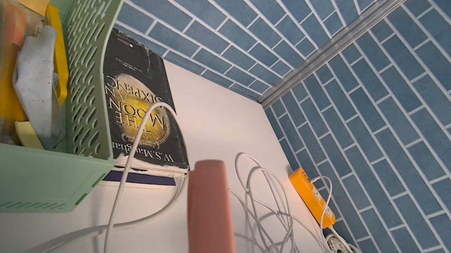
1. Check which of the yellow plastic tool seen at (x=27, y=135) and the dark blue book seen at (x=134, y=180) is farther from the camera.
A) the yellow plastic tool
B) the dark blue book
B
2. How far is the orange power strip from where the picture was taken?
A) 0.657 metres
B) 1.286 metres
A
